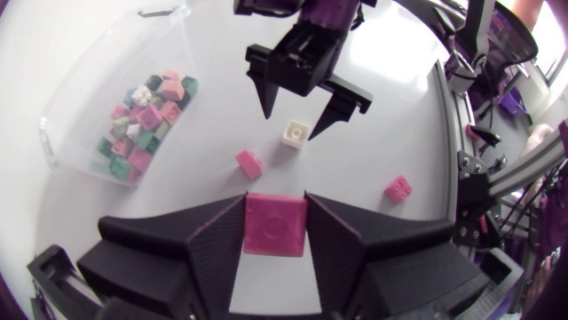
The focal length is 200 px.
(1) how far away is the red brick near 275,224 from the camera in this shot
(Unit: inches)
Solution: 3.6 inches
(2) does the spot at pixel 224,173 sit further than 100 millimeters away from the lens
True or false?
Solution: True
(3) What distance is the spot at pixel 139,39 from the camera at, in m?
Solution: 0.298 meters
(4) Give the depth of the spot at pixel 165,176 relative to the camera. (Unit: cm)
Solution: 28.9 centimeters
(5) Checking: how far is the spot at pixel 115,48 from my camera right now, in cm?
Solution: 25.9 centimeters
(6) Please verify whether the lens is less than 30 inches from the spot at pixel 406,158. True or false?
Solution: True
